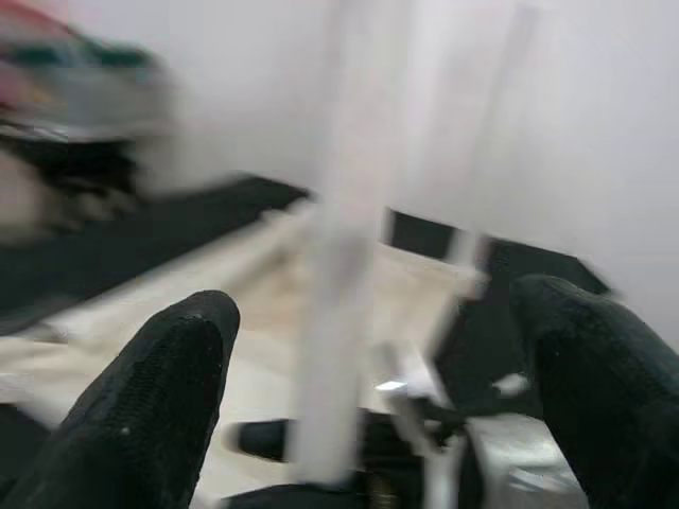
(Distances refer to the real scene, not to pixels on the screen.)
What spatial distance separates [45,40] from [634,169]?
3.965 feet

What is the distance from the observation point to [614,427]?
65mm

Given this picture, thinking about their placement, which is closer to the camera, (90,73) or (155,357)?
(155,357)

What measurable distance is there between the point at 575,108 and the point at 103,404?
948 millimetres

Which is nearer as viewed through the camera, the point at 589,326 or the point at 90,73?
the point at 589,326

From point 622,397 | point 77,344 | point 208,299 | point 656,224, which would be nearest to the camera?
point 622,397

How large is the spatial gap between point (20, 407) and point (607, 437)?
0.419 m

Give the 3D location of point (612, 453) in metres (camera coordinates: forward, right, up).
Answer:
(0.066, 0.041, -0.030)

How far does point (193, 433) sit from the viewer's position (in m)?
0.068

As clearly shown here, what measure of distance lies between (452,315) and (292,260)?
0.750 feet

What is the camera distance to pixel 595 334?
0.072 metres

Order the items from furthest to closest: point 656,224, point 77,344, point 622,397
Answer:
point 656,224, point 77,344, point 622,397

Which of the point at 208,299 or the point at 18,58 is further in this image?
the point at 18,58

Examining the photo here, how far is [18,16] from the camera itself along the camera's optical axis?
0.974 metres

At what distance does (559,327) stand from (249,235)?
0.559 meters

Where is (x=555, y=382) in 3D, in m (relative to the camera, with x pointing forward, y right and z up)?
(0.080, 0.039, -0.023)

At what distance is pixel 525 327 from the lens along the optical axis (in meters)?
0.090

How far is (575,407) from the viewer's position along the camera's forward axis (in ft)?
0.243

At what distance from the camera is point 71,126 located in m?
0.946

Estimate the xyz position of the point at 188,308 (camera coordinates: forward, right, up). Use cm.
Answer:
(8.3, -3.0, -1.0)

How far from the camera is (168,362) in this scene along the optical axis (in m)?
0.068

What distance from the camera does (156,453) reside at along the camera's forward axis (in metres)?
0.059

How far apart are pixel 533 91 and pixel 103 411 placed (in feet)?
3.071
